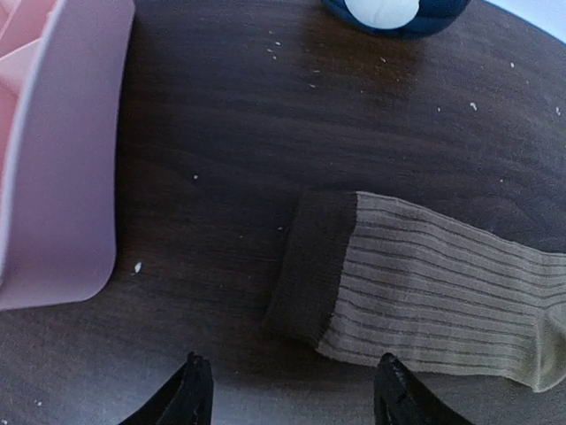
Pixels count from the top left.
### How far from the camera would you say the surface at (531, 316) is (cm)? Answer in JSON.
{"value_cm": 13.5}

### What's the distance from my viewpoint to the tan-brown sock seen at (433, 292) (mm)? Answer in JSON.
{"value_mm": 139}

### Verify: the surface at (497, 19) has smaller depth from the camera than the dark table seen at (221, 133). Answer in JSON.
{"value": false}

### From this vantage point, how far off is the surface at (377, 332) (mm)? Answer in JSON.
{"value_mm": 132}

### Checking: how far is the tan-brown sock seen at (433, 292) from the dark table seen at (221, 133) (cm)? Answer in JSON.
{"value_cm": 14.0}

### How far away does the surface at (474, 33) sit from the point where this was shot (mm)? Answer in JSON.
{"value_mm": 195}

